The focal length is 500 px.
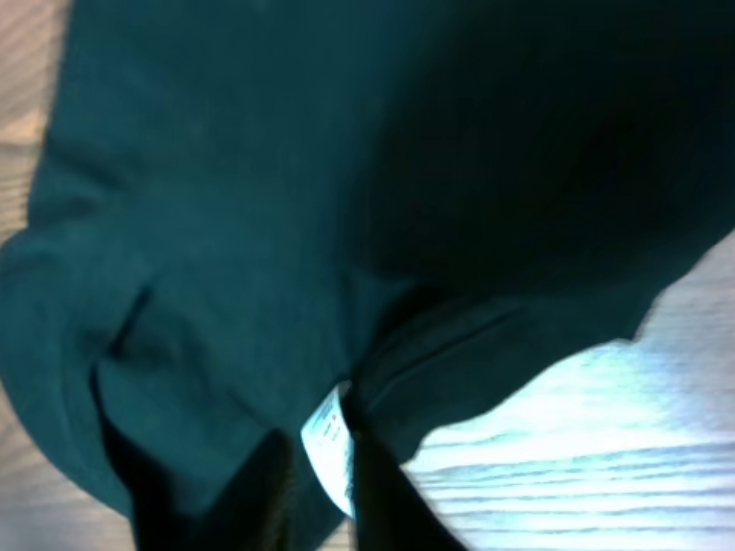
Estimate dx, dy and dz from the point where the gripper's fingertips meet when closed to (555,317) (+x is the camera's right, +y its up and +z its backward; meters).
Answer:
(0.069, 0.021, -0.071)

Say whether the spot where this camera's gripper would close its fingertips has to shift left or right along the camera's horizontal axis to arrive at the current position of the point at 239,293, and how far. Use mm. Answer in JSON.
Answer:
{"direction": "left", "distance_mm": 42}

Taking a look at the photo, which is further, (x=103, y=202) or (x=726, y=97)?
(x=103, y=202)

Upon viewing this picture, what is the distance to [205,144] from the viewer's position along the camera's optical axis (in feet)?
0.58

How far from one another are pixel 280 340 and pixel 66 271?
0.11 metres

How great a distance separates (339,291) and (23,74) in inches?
6.35

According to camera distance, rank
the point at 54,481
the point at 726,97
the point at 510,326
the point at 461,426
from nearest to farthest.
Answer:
the point at 726,97
the point at 510,326
the point at 461,426
the point at 54,481

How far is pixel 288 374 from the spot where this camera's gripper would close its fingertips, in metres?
0.11

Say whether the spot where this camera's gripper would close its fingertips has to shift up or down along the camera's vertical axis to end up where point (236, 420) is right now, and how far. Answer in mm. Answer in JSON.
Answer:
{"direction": "down", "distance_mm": 29}

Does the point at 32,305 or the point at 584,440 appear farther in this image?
the point at 32,305

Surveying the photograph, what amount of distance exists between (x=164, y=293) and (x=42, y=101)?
96 millimetres

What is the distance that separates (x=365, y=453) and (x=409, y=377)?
9.4 centimetres

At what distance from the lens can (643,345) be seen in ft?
0.55

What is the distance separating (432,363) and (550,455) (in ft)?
0.20

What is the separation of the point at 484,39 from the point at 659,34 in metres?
0.04

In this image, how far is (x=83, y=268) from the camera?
21.1 cm

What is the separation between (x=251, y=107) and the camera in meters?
0.17

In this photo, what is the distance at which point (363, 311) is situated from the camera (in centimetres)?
18.3

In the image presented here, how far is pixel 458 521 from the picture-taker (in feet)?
0.71

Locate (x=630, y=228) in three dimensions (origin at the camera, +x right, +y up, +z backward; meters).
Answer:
(0.076, 0.014, -0.153)

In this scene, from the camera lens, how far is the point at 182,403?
21.2 cm

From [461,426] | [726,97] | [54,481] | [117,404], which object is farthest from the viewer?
[54,481]

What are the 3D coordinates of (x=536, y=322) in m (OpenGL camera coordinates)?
(0.054, -0.015, -0.167)

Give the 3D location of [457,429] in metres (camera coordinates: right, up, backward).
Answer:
(0.034, -0.060, -0.198)

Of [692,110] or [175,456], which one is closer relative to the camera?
[692,110]

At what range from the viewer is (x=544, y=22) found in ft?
0.46

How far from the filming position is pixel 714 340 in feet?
0.53
